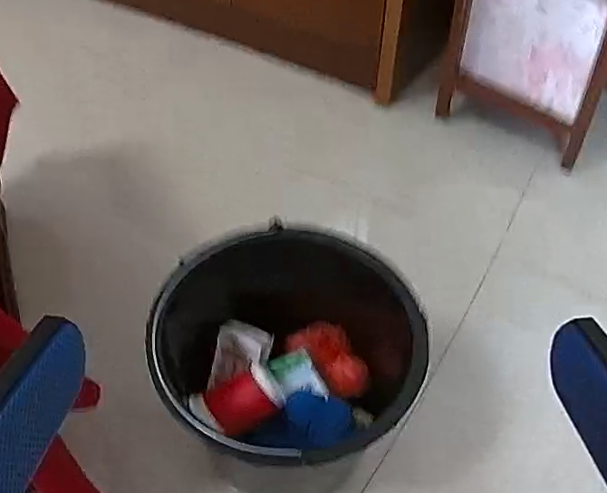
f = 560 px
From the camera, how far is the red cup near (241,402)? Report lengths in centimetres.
roughly 52.7 centimetres
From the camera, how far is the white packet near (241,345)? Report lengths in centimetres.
roughly 57.4 centimetres
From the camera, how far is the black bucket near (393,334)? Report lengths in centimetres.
roughly 54.4 centimetres
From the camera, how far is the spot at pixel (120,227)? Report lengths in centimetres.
roughly 87.4 centimetres
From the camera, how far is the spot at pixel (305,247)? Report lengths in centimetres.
roughly 56.1 centimetres
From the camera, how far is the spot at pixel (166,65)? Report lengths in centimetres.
roughly 120.4 centimetres
